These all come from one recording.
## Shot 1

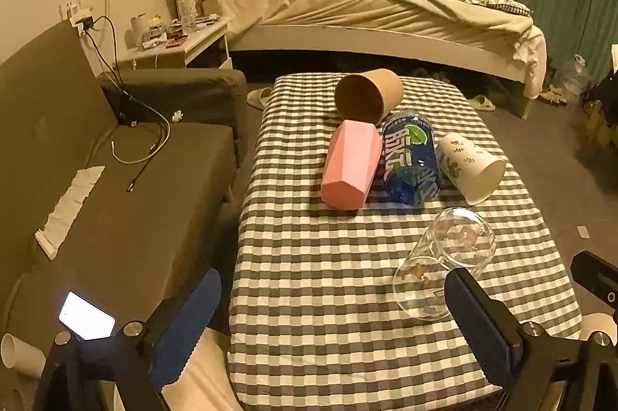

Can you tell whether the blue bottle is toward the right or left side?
Right.
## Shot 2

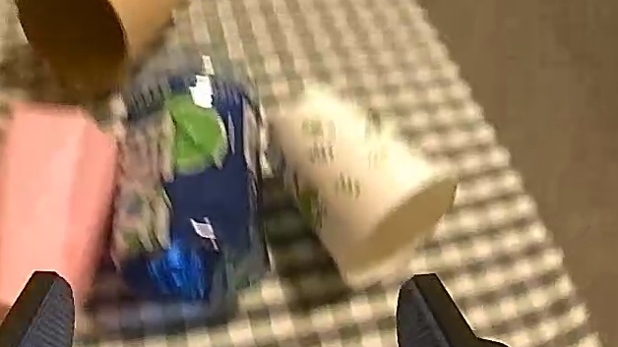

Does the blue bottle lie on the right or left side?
Left.
